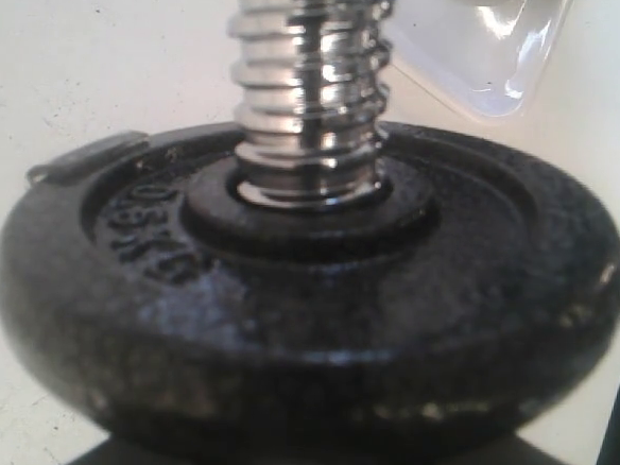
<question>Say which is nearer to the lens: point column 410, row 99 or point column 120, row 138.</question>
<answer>point column 120, row 138</answer>
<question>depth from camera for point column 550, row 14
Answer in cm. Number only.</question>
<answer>27.0</answer>
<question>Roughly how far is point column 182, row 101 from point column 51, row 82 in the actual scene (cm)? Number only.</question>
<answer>4.5</answer>
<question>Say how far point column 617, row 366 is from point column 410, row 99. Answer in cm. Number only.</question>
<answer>17.5</answer>
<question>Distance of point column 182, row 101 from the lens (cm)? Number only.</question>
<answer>19.6</answer>
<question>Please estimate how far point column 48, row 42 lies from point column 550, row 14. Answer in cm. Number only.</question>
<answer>23.8</answer>
